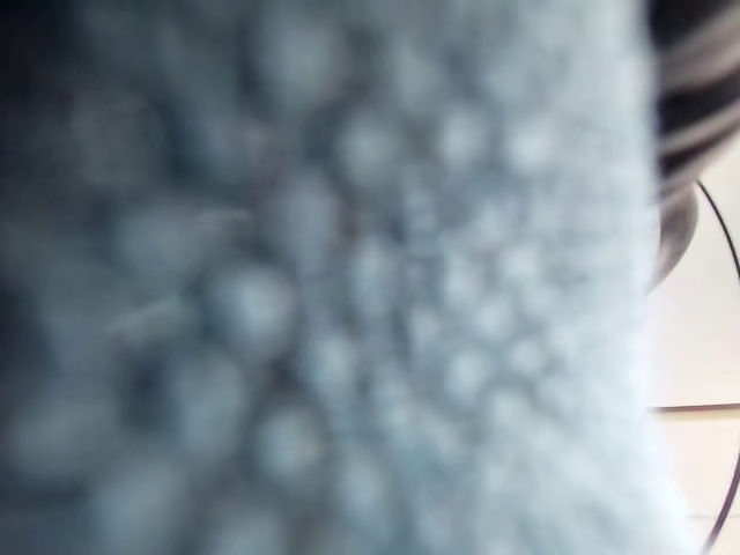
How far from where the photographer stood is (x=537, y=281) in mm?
71

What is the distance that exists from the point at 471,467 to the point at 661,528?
0.05m

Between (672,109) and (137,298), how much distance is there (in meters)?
0.11

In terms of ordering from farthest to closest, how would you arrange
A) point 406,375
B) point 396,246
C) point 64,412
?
point 406,375, point 396,246, point 64,412

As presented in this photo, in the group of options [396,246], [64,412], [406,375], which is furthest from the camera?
[406,375]

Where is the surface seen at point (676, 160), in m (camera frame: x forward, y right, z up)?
(0.091, 0.079, 0.034)

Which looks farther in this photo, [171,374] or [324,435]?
[324,435]

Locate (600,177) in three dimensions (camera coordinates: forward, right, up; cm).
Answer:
(7.4, 4.7, 2.4)

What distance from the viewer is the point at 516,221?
0.224 feet

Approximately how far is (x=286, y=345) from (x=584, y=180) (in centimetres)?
6.8

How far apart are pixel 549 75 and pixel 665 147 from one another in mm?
48

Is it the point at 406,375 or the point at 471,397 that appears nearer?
the point at 471,397

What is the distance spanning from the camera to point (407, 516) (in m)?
0.07

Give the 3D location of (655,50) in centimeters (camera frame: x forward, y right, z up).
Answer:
(7.3, 5.9, 5.1)

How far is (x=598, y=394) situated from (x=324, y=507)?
58mm

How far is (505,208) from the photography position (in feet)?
0.22

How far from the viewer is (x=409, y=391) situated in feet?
0.28

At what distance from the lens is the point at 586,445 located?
0.07m

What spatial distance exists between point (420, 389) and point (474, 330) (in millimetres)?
26

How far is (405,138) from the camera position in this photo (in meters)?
0.06

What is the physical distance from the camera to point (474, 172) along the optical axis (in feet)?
0.21

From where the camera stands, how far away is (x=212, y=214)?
0.04 metres

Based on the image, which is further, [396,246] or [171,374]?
[396,246]
